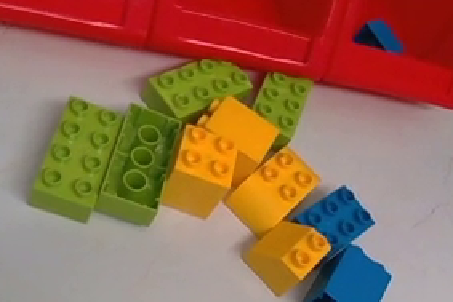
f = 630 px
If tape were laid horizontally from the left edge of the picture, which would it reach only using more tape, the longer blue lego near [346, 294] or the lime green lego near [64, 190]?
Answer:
The longer blue lego.
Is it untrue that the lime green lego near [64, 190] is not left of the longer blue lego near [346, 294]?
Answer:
Yes.
